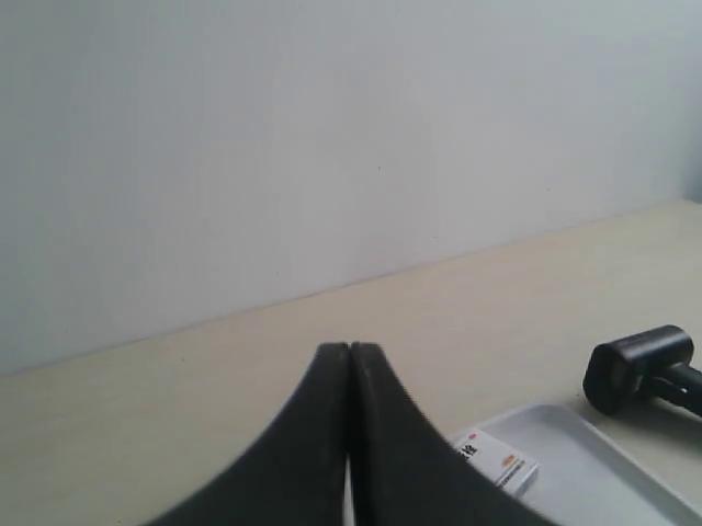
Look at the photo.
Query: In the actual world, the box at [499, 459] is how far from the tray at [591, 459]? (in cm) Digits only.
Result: 8.8
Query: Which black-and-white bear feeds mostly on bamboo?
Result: The giant panda
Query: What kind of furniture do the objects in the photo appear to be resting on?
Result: Table
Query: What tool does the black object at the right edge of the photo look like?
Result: Mallet
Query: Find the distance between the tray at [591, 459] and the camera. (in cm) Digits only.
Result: 44.8
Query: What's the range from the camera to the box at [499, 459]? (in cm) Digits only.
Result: 42.1
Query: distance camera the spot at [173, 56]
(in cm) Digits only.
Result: 55.4
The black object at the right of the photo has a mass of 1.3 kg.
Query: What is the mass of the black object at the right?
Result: 1.3 kg
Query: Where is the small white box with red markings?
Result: In the grey tray
